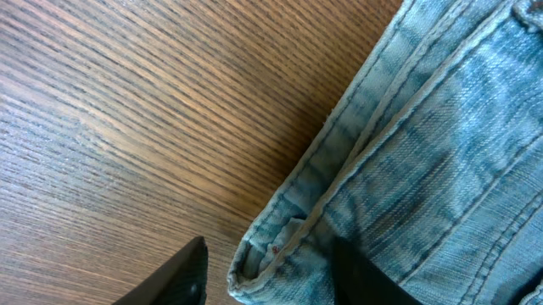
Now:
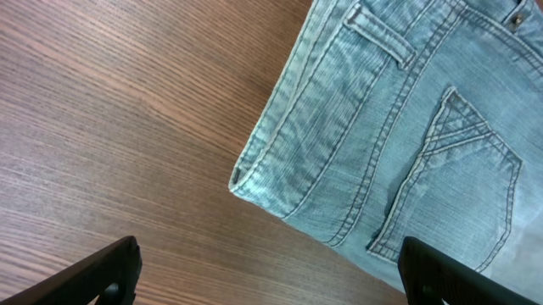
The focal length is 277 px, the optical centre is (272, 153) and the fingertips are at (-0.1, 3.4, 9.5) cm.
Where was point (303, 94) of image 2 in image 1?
[381, 151]
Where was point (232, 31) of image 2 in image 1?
out of view
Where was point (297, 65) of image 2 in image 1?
[380, 81]
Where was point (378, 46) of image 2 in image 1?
out of view
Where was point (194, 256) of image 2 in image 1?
out of view
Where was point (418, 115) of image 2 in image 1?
out of view
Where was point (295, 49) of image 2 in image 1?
[382, 47]
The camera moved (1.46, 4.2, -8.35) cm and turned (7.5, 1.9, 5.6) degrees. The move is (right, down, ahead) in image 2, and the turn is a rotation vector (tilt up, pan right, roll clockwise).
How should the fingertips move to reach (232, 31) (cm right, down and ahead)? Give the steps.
Match in image 1: out of view, so can't triangulate
Depth by eye ≈ 17.2 cm
Right of the camera = (x − centre x) × depth ÷ focal length = (232 − 272) × 17.2 ÷ 277 = -2.5 cm
Down from the camera = (y − centre y) × depth ÷ focal length = (31 − 153) × 17.2 ÷ 277 = -7.6 cm
From the fingertips = (right, down, depth) − fingertips = (-2.5, -7.6, 17.2) − (-0.1, 3.4, 9.5) = (-2.4, -11.0, 7.7) cm
Would the fingertips close on that exact spot? no
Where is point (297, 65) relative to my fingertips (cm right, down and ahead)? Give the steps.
Match in image 1: (380, 81)
Lens distortion: small
With the camera's turn undone = (380, 81) rotated by (-7.5, -1.9, -5.6) degrees = (361, 110)
Shift in x = 361 − 297 = 64 px
Pixels from centre = 361 − 272 = 89 px
Depth = (focal length × move right − pixels from centre × move ahead) ÷ shift = (277 × 1.46 − 89 × (-8.35)) ÷ 64 = (404.42 − (-743.15)) ÷ 64 = 1147.57 ÷ 64 = 17.9 cm
Right of the camera = (x − centre x) × depth ÷ focal length = (297 − 272) × 17.9 ÷ 277 = 1.6 cm
Down from the camera = (y − centre y) × depth ÷ focal length = (65 − 153) × 17.9 ÷ 277 = -5.7 cm
From the fingertips = (right, down, depth) − fingertips = (1.6, -5.7, 17.9) − (-0.1, 3.4, 9.5) = (1.7, -9.1, 8.4) cm
Would the fingertips close on that exact spot? no
